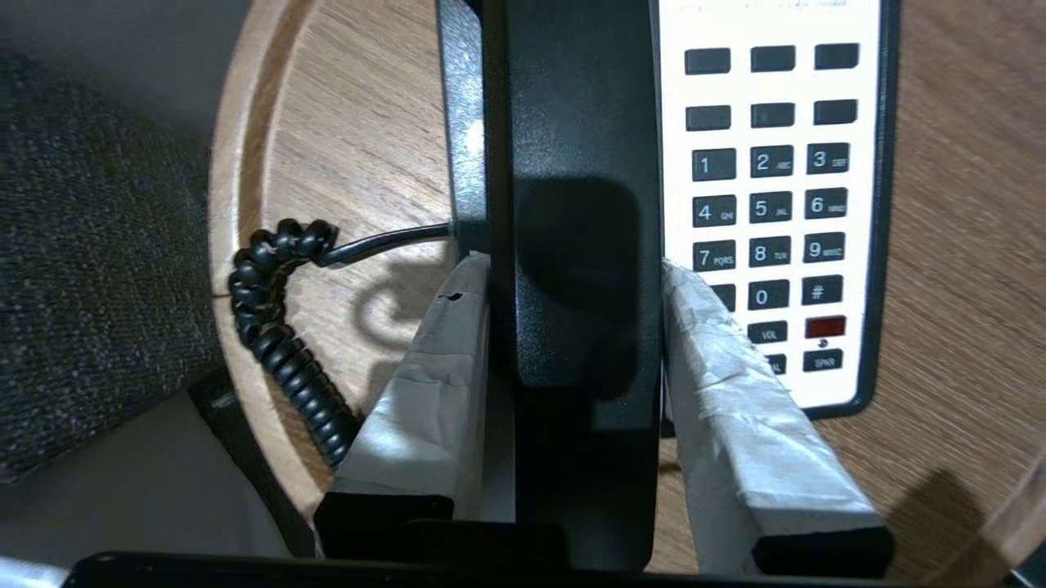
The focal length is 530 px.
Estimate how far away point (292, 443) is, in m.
0.217
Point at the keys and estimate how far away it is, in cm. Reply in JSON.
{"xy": [769, 204], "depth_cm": 18.5}
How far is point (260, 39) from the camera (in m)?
0.209
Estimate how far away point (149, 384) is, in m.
0.358
